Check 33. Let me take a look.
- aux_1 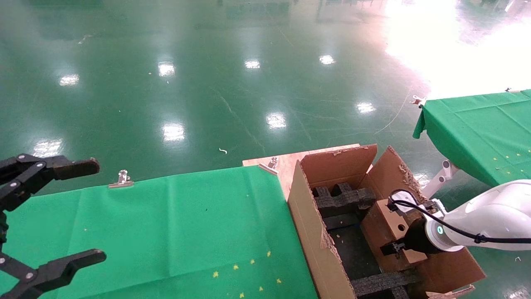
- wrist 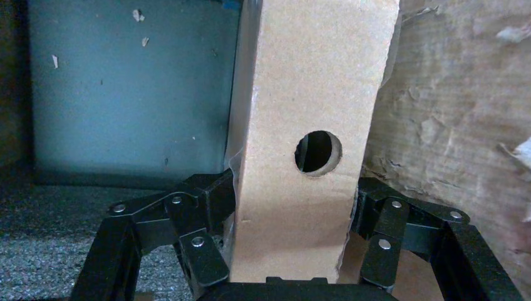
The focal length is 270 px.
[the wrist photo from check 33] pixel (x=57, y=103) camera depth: 23.7 centimetres
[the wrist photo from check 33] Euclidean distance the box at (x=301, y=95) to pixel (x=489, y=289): 8.5 centimetres
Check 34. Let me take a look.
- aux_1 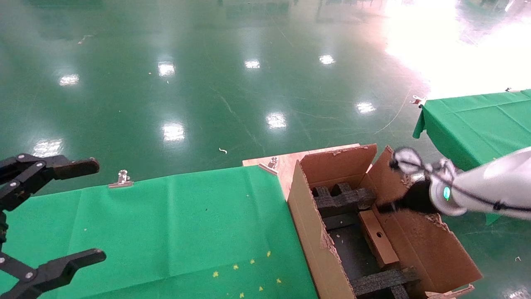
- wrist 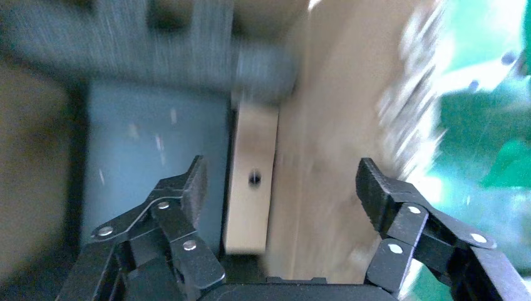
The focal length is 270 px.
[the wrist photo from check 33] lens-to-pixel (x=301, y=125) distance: 11.3 centimetres
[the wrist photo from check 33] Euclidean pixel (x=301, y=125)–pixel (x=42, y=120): 24.5 centimetres
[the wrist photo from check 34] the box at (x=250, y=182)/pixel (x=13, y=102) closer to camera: Pixel (x=13, y=102)
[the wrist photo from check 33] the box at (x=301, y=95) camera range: 11.0 centimetres
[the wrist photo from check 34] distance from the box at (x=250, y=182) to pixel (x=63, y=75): 23.7 centimetres
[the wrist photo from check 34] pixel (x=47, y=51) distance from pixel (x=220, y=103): 17.8 centimetres
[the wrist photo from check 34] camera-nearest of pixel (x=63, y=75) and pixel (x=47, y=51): Pixel (x=47, y=51)
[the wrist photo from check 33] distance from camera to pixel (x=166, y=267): 17.8 centimetres
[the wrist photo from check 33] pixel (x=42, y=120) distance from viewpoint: 23.7 centimetres
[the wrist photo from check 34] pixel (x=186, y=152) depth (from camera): 35.2 centimetres
